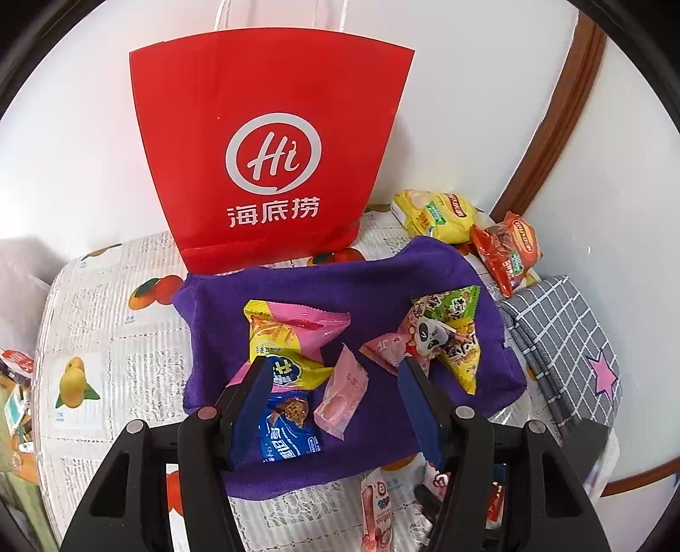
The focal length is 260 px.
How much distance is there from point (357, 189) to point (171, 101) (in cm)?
20.3

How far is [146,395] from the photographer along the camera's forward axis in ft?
0.658

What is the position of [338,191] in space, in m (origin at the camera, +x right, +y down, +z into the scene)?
(0.004, -0.108, 0.258)

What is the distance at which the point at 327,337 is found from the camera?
216 millimetres

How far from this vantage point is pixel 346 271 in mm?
295

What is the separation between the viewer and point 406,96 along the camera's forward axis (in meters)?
0.279

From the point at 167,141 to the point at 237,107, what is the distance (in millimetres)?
62

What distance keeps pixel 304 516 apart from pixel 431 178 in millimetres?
533

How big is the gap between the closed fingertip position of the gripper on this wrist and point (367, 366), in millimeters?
139

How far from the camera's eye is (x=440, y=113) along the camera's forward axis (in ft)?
1.027

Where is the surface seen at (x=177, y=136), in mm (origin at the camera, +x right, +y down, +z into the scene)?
(-123, -123, 148)

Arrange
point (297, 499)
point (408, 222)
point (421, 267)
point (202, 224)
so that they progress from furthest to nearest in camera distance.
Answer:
point (408, 222), point (421, 267), point (202, 224), point (297, 499)

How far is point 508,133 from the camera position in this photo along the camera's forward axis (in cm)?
36.9

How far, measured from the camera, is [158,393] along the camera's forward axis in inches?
8.09

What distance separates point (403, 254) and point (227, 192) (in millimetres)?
224

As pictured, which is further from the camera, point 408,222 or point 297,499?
point 408,222

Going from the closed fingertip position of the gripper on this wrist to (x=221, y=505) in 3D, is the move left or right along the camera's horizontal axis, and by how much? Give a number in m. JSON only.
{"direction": "left", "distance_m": 0.026}

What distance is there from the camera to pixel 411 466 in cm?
20.5

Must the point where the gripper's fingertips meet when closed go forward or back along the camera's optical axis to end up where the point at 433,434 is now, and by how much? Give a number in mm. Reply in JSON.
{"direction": "back", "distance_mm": 60}

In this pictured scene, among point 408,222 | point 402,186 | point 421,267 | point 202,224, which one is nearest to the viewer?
point 202,224

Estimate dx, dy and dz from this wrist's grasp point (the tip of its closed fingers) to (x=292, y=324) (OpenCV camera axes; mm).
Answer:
(-36, -10, 89)

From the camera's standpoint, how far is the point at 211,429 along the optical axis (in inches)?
2.61

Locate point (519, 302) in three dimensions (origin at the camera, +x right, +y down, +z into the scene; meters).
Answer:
(0.274, 0.012, 0.318)

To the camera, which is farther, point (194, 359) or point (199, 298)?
point (199, 298)

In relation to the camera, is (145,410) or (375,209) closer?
(145,410)

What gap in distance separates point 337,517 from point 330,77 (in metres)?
0.366

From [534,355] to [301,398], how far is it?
316 millimetres
